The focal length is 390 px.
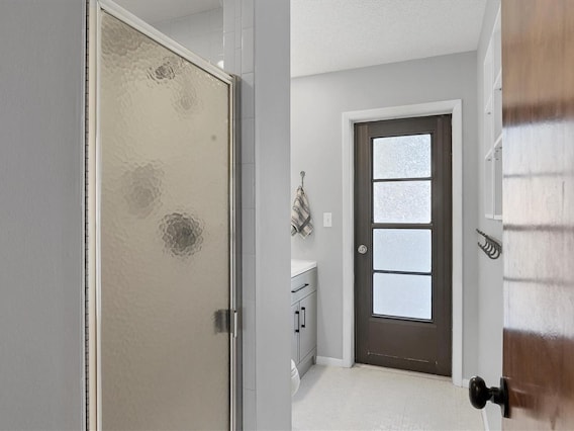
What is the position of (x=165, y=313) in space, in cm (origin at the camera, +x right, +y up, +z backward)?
(-34, -27, -111)

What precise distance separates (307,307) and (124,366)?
2389mm

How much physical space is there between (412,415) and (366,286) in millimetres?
1093

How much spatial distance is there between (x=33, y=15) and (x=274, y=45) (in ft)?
2.99

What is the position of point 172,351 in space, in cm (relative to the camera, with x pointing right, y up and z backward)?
(-33, -39, -113)

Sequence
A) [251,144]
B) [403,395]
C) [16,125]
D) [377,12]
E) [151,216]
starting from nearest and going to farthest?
1. [16,125]
2. [151,216]
3. [251,144]
4. [377,12]
5. [403,395]

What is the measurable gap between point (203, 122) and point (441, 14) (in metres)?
1.93

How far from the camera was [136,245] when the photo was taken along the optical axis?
1.02 m

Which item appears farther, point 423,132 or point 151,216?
point 423,132

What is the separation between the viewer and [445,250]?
10.3ft

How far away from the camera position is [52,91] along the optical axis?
822mm

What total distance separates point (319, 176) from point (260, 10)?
82.8 inches

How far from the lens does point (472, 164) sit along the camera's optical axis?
2.95 meters

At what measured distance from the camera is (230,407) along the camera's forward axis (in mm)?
1360

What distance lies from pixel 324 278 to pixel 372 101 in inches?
61.7

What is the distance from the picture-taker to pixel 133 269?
3.30 feet

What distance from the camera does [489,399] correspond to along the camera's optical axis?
0.80 meters

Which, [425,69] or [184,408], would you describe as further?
[425,69]

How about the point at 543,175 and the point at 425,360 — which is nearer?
the point at 543,175

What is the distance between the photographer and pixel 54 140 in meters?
0.82

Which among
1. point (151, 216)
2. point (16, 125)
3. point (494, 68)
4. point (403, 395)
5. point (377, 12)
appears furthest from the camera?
point (403, 395)

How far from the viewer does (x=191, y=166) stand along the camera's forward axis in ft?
3.97

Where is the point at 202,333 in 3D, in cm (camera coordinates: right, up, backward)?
(-27, -38, -126)
